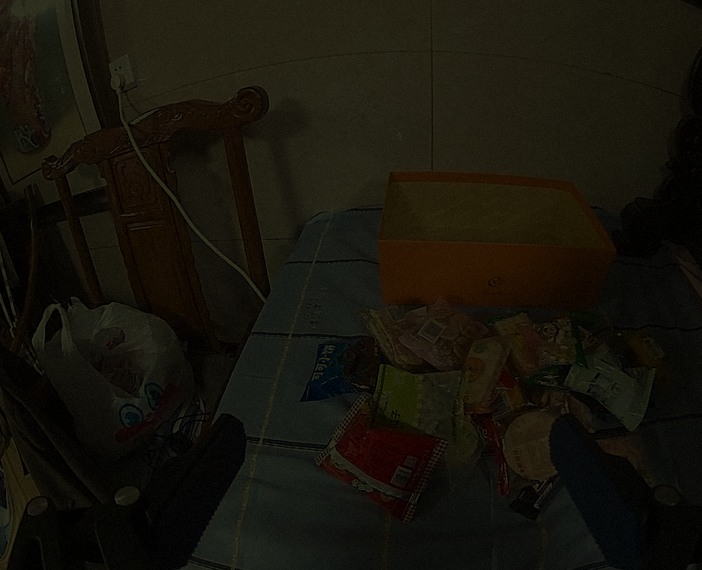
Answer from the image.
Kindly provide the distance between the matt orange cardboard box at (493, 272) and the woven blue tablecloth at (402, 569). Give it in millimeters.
384 millimetres.
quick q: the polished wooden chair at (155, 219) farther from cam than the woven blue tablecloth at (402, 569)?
Yep.
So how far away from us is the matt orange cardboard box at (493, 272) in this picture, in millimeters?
479 millimetres.
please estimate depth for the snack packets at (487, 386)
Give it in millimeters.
344 millimetres.
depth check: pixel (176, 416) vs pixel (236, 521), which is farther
Pixel (176, 416).
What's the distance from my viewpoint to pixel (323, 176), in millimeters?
742 millimetres.
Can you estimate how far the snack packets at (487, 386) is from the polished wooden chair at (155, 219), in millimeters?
697 millimetres.
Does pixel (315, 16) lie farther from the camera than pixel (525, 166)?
Nope.
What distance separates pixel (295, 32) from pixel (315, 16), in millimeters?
46 millimetres.
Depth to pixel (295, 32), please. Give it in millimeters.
549 millimetres.
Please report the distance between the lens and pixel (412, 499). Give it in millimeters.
319 millimetres.
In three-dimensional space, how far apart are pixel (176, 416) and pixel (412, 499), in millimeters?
570 millimetres.
